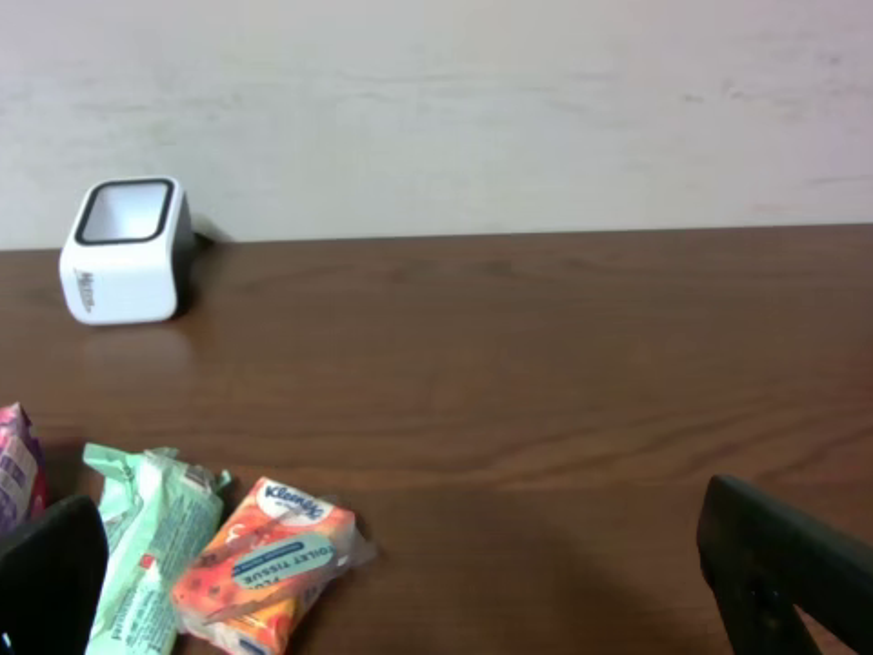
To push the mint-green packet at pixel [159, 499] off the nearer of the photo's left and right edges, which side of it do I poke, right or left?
right
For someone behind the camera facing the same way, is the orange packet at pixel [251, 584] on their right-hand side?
no
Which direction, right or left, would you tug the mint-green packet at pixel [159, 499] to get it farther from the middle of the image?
left
